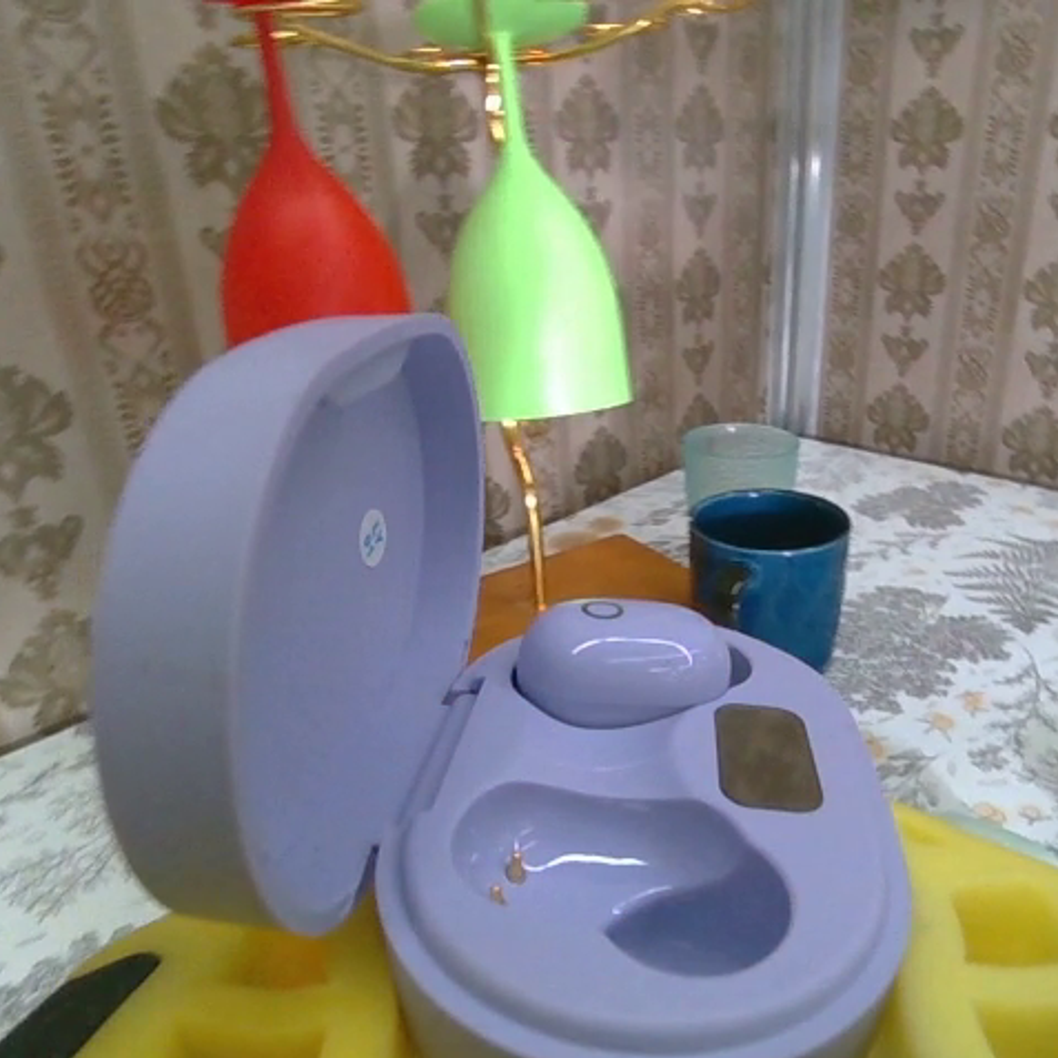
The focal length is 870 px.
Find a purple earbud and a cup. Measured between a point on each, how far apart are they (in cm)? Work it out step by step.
Purple earbud: pixel (606, 664), depth ≈ 8.1 cm
Cup: pixel (797, 566), depth ≈ 44.3 cm
Gap across the image ≈ 8.6 cm
Depth gap = 44.3 − 8.1 = 36.2 cm
Straight-line distance = √(gap across the image² + depth gap²) = √(8.6² + 36.2²) = 37.2 cm
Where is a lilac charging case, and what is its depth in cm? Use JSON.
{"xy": [606, 892], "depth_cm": 6.4}
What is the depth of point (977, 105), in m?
0.746
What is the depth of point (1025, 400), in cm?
79.8
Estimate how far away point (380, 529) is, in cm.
8.3
